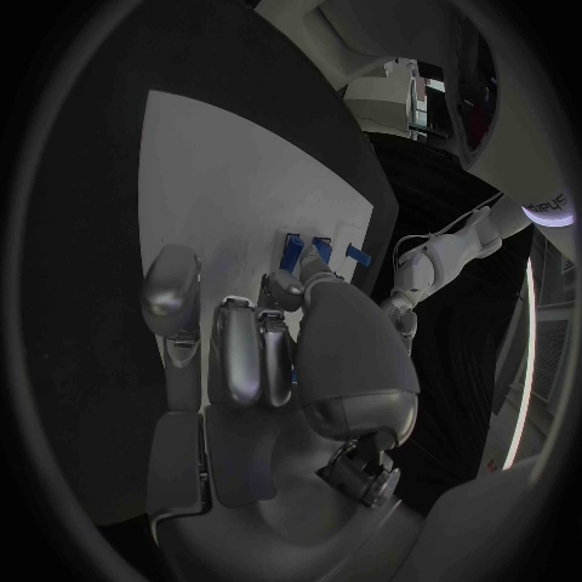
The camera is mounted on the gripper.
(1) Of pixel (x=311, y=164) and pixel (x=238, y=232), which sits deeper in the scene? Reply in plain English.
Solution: Probably pixel (x=311, y=164).
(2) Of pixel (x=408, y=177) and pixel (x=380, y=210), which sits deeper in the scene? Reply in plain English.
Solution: Probably pixel (x=408, y=177).
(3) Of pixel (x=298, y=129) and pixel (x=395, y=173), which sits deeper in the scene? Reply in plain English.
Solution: Probably pixel (x=395, y=173).
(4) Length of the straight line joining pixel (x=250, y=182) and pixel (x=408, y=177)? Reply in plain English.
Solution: Estimated: 148.3 centimeters.
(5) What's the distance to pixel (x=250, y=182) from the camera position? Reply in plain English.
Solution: I'd estimate 11.3 centimeters.
